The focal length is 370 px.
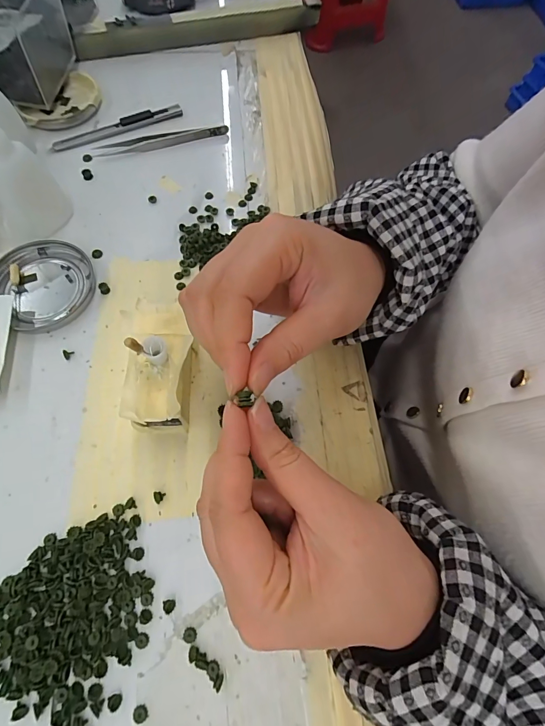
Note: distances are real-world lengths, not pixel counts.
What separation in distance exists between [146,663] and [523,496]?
210 millimetres

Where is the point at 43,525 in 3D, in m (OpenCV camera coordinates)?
(-0.138, 0.097, 0.217)

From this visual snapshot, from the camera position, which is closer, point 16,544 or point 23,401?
point 16,544

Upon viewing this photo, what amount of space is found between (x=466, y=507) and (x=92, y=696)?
227mm

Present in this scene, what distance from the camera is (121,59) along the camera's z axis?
1.304ft

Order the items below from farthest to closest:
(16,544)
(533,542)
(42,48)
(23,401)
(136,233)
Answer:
(42,48), (136,233), (23,401), (16,544), (533,542)

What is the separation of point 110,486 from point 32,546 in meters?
0.05

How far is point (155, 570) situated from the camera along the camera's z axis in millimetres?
214

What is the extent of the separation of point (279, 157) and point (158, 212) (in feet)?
0.40

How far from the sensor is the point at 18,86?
34.0 centimetres

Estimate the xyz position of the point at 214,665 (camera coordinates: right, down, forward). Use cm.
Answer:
(-3.2, 16.0, 19.8)

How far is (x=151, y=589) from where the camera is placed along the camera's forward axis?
0.687 ft

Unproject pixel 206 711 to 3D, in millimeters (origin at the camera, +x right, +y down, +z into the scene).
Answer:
(-35, 179, 193)

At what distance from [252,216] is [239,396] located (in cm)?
21.4

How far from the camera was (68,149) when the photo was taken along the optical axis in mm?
338

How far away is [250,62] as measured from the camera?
0.40 m

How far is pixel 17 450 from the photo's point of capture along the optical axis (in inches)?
9.20

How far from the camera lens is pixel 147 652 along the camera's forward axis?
20.0cm

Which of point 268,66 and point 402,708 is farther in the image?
point 268,66

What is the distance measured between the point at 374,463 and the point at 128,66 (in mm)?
486

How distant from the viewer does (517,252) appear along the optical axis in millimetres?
219

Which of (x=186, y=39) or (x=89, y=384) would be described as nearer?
(x=89, y=384)

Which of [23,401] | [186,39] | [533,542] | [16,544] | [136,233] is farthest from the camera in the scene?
[186,39]
